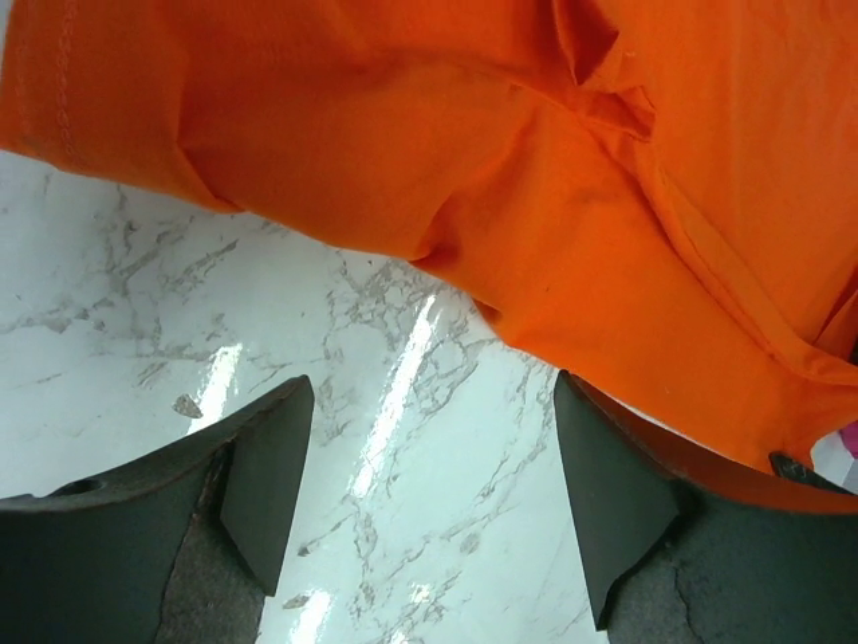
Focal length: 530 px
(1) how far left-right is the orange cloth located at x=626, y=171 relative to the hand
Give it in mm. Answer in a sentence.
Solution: To be in line with the orange cloth located at x=626, y=171, the fingertips should slide 93 mm right.
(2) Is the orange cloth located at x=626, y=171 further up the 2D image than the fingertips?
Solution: Yes.
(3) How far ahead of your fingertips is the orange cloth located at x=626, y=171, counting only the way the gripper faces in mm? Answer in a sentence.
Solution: The along-axis distance from the fingertips to the orange cloth located at x=626, y=171 works out to 135 mm.
